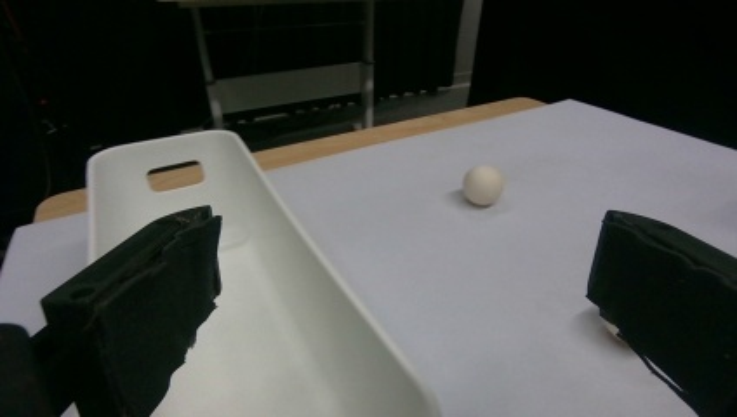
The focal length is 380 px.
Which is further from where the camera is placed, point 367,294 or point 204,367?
point 367,294

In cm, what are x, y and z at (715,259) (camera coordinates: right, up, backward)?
(5.9, -0.9, -6.3)

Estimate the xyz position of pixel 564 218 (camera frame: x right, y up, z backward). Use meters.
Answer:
(0.193, -0.010, -0.367)

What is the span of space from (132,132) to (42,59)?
14.67 inches

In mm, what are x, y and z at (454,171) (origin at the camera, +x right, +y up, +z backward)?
(103, 44, -443)

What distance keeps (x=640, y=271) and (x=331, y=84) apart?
1.949 meters

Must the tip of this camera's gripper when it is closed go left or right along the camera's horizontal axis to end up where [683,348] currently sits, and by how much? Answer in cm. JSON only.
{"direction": "right", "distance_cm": 4.5}

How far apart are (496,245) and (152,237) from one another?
0.989 ft

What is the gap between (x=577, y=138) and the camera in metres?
0.536

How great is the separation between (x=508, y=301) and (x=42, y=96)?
1.865 meters

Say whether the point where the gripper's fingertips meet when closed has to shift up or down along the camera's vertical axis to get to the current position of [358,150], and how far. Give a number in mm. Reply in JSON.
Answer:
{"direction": "up", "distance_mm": 82}

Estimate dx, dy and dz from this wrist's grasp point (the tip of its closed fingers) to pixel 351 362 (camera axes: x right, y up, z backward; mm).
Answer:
(-18, -64, -60)

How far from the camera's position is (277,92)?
1.786 m

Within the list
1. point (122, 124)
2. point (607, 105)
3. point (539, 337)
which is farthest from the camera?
point (122, 124)

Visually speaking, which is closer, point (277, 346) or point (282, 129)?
point (277, 346)

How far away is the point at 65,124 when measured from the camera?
1.520 metres

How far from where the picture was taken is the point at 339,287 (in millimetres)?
159

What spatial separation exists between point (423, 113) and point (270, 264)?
2.221m

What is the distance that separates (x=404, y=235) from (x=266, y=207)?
141 mm

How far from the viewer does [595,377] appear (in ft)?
0.740

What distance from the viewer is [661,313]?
0.226 feet

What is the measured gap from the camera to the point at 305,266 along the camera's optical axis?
7.71 inches

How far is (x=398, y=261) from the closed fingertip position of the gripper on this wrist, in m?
0.202

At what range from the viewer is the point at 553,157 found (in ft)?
1.575

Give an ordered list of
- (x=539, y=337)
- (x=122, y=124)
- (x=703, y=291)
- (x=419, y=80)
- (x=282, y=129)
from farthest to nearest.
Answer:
1. (x=419, y=80)
2. (x=282, y=129)
3. (x=122, y=124)
4. (x=539, y=337)
5. (x=703, y=291)

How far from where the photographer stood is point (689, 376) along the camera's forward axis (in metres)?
0.065

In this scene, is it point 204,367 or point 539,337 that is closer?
point 204,367
